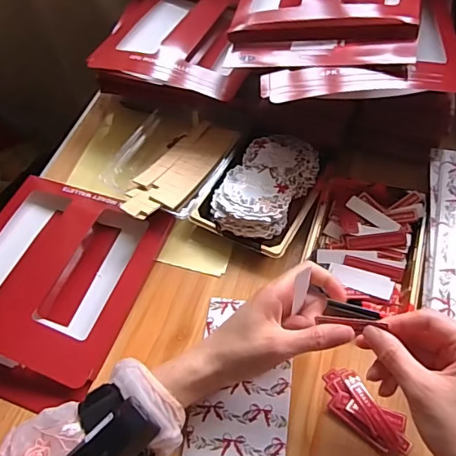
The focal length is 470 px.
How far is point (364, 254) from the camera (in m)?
0.48
